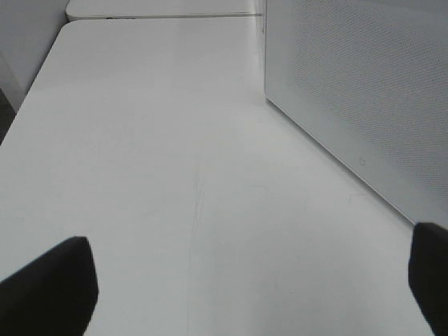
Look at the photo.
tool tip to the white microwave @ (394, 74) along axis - 23.2 cm.
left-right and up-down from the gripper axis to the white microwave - Right: 12.0 cm, up: 2.2 cm.
